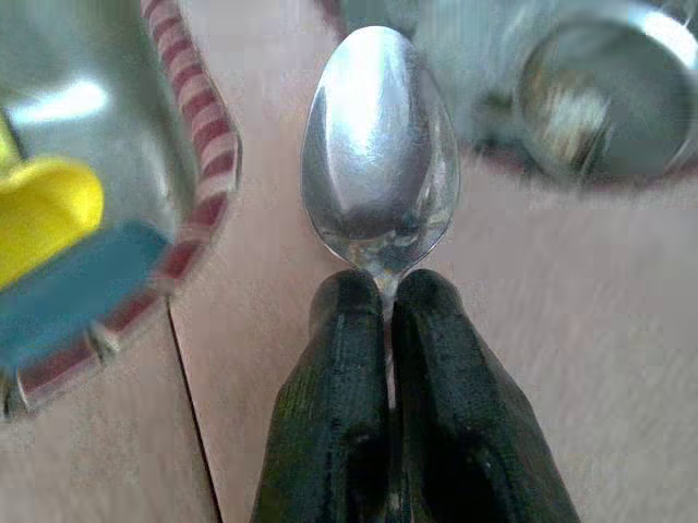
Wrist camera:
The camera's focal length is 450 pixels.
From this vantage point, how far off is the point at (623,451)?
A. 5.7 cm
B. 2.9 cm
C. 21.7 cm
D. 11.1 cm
D. 11.1 cm
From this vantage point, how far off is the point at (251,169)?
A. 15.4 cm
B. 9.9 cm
A. 15.4 cm
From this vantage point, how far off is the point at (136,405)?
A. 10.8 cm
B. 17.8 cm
A. 10.8 cm
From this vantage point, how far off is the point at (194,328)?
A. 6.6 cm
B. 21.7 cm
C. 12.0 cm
C. 12.0 cm
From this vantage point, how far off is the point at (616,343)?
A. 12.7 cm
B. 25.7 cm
A. 12.7 cm
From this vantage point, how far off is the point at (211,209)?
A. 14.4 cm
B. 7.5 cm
A. 14.4 cm
